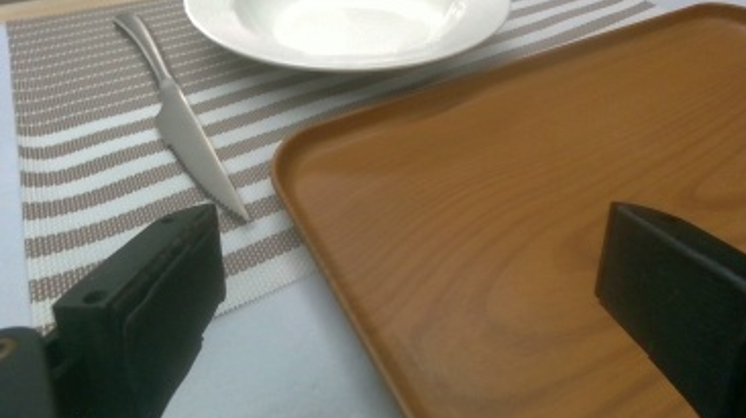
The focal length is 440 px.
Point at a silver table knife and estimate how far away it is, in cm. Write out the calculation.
Pixel: (178, 129)
Edges: (160, 130), (192, 112)
Size in pixels = √((192 - 160)² + (130 - 112)²) = 37 px
Real size ≈ 2.0 cm
Depth = focal length · real size / size in pixels = 440 · 2.0 / 37 = 23.8 cm
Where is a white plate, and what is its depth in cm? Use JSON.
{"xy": [341, 11], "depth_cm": 32.7}
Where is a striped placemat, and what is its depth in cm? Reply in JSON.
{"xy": [107, 180], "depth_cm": 21.4}
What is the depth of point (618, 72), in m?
0.285
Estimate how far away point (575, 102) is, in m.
0.261
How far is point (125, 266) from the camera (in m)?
0.068
